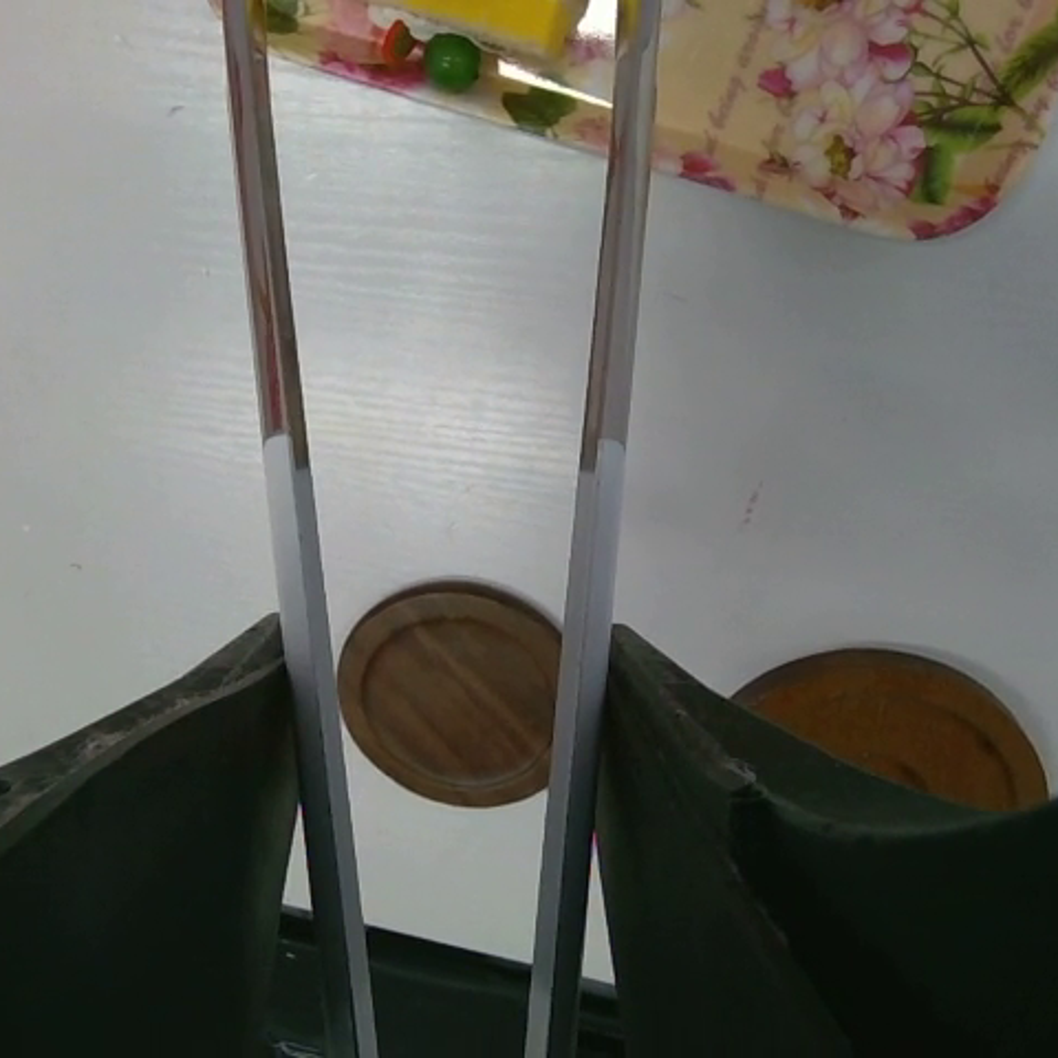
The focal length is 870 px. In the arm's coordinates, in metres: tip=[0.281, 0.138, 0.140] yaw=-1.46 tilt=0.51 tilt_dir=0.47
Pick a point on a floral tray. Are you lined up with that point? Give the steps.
Floral tray: at (873, 115)
Where the gripper would land: (533, 426)
Offset right in the picture ≈ 0.083 m
Offset up in the picture ≈ 0.086 m
Picture right, in the arm's axes = (cos(yaw), sin(yaw)) = (cos(-1.46), sin(-1.46)) = (0.111, -0.994)
Picture up, in the arm's axes = (-sin(yaw), cos(yaw)) = (0.994, 0.111)
Move = offset right × picture right + offset up × picture up = 0.083 × (0.111, -0.994) + 0.086 × (0.994, 0.111) = (0.095, -0.073) m
Target = tip + move = (0.281, 0.138) + (0.095, -0.073) = (0.376, 0.065) m
Distance to move = √(0.095² + (-0.073)²) = 0.120 m
Lined up (within 0.02 m)? 0.120 ≥ 0.02, so no
